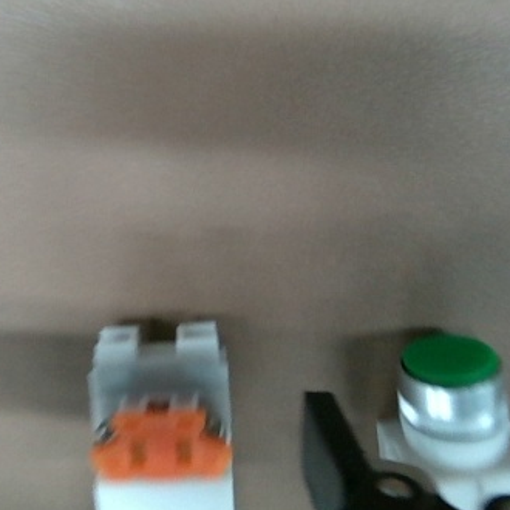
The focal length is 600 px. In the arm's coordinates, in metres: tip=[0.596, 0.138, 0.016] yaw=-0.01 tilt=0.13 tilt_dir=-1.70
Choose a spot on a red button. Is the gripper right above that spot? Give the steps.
Red button: pixel (159, 445)
Going straight down, the gripper lands at: (141, 429)
Error right in the image ≈ 0.005 m
Error up in the image ≈ 0.001 m
Image right, in the arm's axes = (cos(yaw), sin(yaw)) = (cos(-0.01), sin(-0.01)) = (1.000, -0.010)
Image up, in the arm's axes = (-sin(yaw), cos(yaw)) = (0.010, 1.000)
Move = error right × image right + error up × image up = 0.005 × (1.000, -0.010) + 0.001 × (0.010, 1.000) = (0.005, 0.001) m
Goal = tip + move = (0.596, 0.138) + (0.005, 0.001) = (0.601, 0.139) m
Distance to move = √(0.005² + 0.001²) = 0.005 m
Lined up (within 0.02 m)? 0.005 < 0.02, so yes
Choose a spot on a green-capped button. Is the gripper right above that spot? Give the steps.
Green-capped button: pixel (452, 401)
Going straight down, the gripper lands at: (141, 429)
Error right in the image ≈ 0.081 m
Error up in the image ≈ 0.011 m
Image right, in the arm's axes = (cos(yaw), sin(yaw)) = (cos(-0.01), sin(-0.01)) = (1.000, -0.010)
Image up, in the arm's axes = (-sin(yaw), cos(yaw)) = (0.010, 1.000)
Move = error right × image right + error up × image up = 0.081 × (1.000, -0.010) + 0.011 × (0.010, 1.000) = (0.081, 0.010) m
Goal = tip + move = (0.596, 0.138) + (0.081, 0.010) = (0.677, 0.148) m
Distance to move = √(0.081² + 0.010²) = 0.082 m
Lined up (within 0.02 m)? 0.082 ≥ 0.02, so no
